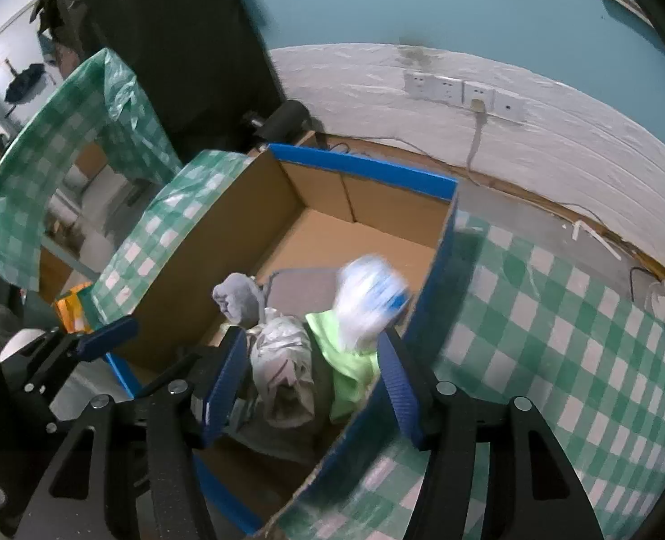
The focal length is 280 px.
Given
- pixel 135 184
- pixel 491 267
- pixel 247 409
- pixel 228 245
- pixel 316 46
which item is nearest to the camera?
pixel 247 409

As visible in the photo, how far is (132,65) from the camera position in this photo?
0.41 m

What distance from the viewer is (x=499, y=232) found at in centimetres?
27.4

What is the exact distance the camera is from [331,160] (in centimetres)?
26.8

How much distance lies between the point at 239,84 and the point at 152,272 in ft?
2.27

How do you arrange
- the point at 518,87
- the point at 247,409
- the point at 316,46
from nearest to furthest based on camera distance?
the point at 247,409 < the point at 518,87 < the point at 316,46

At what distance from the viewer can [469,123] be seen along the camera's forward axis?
2.098ft

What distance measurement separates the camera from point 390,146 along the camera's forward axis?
887 millimetres

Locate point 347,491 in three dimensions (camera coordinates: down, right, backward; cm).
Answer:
(19.8, 1.8, -19.1)

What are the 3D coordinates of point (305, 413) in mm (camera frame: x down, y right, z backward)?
(91, -16, -160)

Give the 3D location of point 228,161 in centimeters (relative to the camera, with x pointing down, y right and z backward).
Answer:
(-20.4, -19.3, -46.8)

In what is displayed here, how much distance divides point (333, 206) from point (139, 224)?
0.40 m

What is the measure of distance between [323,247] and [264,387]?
0.21m

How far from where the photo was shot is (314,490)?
0.20 meters

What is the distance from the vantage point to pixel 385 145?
0.90m

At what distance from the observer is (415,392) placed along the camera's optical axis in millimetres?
76

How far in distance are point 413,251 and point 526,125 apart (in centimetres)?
59.3

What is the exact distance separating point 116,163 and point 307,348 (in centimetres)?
79.2

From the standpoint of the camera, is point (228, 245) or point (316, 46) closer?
point (228, 245)

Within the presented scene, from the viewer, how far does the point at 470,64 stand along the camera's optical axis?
0.48 m

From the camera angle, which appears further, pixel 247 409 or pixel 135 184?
pixel 135 184

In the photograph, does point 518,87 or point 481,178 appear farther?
point 481,178

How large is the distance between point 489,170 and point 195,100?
915mm
